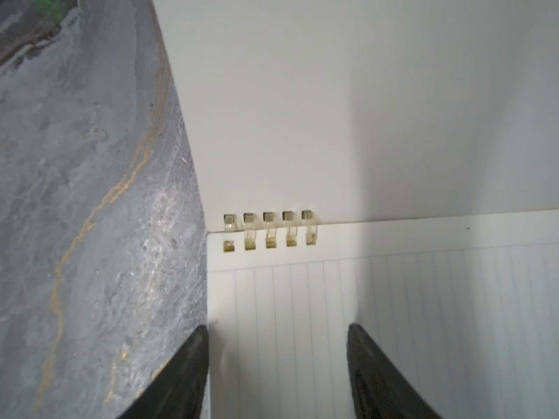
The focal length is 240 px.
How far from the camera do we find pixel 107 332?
0.11 meters

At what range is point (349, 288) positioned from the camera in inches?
4.63

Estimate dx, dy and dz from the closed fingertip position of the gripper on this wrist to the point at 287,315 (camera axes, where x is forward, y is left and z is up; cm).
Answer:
(2.0, -0.2, 0.1)

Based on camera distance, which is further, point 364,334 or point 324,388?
point 324,388

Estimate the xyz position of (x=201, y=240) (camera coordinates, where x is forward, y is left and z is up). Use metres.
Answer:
(0.119, 0.040, -0.014)

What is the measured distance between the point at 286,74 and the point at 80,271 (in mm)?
126

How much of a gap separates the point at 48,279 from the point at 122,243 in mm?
36

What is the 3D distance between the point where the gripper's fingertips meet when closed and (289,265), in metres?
0.03

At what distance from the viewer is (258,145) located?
102 mm

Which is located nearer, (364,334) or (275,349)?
(364,334)

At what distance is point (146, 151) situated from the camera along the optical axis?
4.85 inches

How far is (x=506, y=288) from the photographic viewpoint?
0.12 m

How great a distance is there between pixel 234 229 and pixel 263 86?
6.4 centimetres

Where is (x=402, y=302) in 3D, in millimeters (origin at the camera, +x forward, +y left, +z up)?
(118, -62, -44)

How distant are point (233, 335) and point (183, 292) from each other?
0.102 ft

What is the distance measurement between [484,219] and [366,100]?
0.10 m

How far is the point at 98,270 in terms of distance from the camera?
11.5 cm

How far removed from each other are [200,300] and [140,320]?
29mm

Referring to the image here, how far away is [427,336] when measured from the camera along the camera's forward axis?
117 millimetres

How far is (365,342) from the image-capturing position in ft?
0.26

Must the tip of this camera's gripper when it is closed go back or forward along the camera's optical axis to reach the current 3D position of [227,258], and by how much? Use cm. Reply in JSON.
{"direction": "forward", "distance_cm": 1.9}

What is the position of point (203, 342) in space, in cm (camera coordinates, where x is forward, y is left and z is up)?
(8.8, 2.8, -4.6)

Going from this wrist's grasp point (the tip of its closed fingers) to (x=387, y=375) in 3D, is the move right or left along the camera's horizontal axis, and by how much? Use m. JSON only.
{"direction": "right", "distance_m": 0.029}

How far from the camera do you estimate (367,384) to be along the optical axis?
7.7 cm
